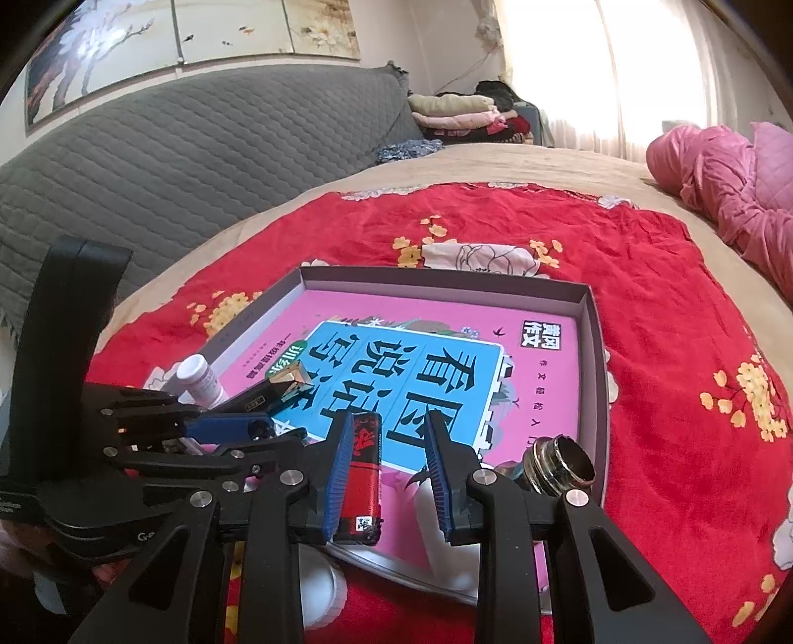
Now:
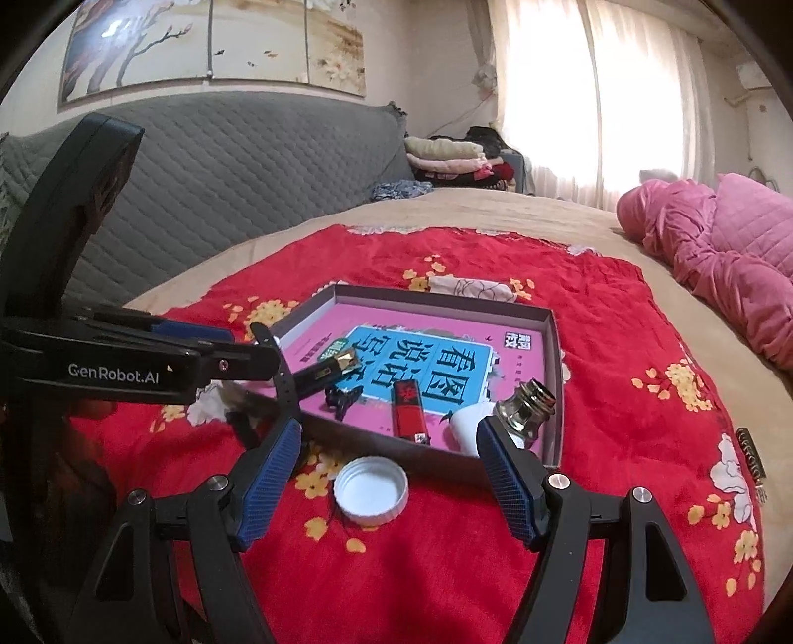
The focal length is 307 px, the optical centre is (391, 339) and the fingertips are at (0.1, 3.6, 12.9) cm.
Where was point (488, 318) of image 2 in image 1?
[500, 300]
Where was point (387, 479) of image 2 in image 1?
[315, 584]
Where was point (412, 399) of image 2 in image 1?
[364, 450]
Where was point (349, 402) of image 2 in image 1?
[283, 449]
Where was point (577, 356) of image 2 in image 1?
[627, 358]
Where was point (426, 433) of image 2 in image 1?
[376, 513]
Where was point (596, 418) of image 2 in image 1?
[652, 467]
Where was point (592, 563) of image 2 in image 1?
out of view
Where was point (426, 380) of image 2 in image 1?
[397, 409]
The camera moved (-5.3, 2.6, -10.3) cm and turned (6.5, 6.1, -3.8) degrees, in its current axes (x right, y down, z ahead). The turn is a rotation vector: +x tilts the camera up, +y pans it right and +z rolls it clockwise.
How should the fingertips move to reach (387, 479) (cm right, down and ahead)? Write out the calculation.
In image 1: (315, 584)
Lens distortion: too large to triangulate
Depth by eye ≈ 19.9 cm
Right of the camera ≈ -0.3 cm
Down from the camera ≈ 9.8 cm
Offset = (right, down, depth) − fingertips = (-0.3, 9.8, 19.9) − (0.1, 3.6, 12.9) = (-0.4, 6.2, 7.0) cm
Between the fingers? no
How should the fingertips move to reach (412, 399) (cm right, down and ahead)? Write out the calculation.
In image 1: (364, 450)
Lens distortion: small
With the camera's turn undone = (364, 450) rotated by (-6.5, -6.1, 3.8) degrees = (319, 490)
Shift in x = 319 − 412 = -93 px
Pixels from centre = 319 − 391 = -72 px
Depth = (focal length × move right − pixels from centre × move ahead) ÷ shift = (307 × (-5.3) − (-72) × (-10.3)) ÷ (-93) = (-1627.1 − 741.6) ÷ (-93) = -2368.7 ÷ (-93) = 25.5 cm
Right of the camera = (x − centre x) × depth ÷ focal length = (412 − 391) × 25.5 ÷ 307 = 1.7 cm
Down from the camera = (y − centre y) × depth ÷ focal length = (399 − 339) × 25.5 ÷ 307 = 5.0 cm
Offset = (right, down, depth) − fingertips = (1.7, 5.0, 25.5) − (0.1, 3.6, 12.9) = (1.6, 1.4, 12.6) cm
Between the fingers? no
